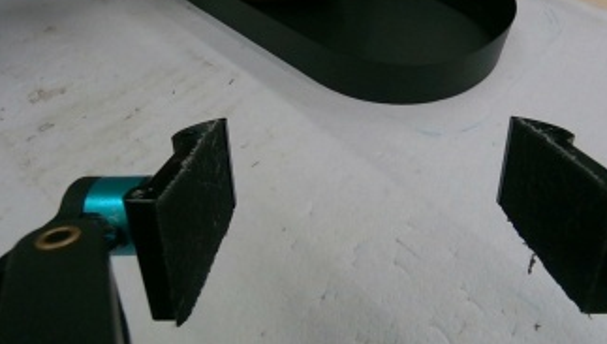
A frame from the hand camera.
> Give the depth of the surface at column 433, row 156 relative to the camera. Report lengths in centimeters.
21.4 centimeters or so.
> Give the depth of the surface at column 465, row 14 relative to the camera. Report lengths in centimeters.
29.4 centimeters or so.
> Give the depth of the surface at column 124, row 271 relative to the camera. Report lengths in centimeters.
18.5 centimeters or so.
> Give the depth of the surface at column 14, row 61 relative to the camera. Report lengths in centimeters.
28.8 centimeters or so.
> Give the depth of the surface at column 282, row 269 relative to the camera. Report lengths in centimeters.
18.0 centimeters or so.
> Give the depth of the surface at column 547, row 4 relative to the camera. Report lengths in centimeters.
30.2 centimeters or so.
